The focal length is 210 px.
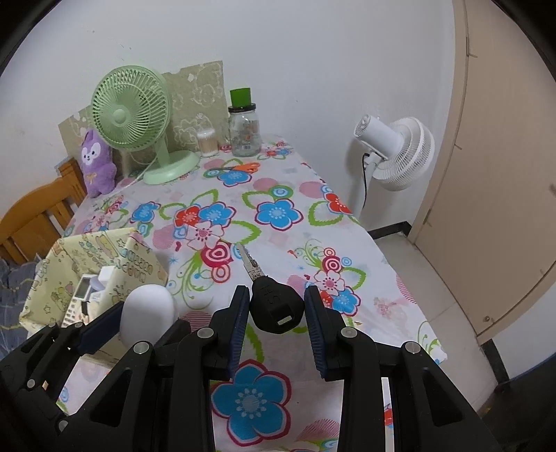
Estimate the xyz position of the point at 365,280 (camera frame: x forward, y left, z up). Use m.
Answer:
(0.263, -0.118, -0.056)

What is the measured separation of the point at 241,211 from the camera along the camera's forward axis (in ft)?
1.232

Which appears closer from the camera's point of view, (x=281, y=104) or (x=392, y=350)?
(x=392, y=350)

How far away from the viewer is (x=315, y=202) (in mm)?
385

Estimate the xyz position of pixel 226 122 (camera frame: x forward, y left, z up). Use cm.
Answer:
(58.7, 15.6, 36.3)

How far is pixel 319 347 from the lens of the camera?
2.99 inches

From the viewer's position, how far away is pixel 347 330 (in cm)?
7.7

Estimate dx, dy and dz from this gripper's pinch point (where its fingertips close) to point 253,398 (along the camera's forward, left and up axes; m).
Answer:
(0.041, 0.024, -0.124)

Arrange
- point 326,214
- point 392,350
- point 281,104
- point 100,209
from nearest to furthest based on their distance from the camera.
point 392,350 → point 326,214 → point 100,209 → point 281,104

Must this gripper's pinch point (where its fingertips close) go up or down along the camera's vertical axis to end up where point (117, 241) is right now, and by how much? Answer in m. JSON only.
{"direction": "up", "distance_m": 0.033}

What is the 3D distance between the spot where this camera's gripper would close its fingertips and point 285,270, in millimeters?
154

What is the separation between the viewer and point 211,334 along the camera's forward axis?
7.6cm

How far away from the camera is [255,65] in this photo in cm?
48.1

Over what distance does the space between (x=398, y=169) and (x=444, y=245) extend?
0.765m

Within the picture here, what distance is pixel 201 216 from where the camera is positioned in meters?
0.374

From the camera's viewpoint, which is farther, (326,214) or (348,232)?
(326,214)

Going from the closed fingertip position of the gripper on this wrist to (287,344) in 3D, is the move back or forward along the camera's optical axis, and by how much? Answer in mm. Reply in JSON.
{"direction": "forward", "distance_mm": 83}

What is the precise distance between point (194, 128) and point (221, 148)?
11.4 centimetres

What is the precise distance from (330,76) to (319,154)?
305 millimetres

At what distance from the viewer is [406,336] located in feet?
0.657

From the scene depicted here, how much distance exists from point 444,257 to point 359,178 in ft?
2.451

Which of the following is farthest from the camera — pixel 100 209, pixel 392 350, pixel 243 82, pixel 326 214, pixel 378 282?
pixel 243 82

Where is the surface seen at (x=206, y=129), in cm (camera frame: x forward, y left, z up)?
(54.2, 20.3, 31.5)

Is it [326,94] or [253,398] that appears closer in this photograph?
[253,398]

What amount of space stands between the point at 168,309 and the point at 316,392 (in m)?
0.162

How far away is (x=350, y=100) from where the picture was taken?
2.040 ft

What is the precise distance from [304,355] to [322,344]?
153 millimetres
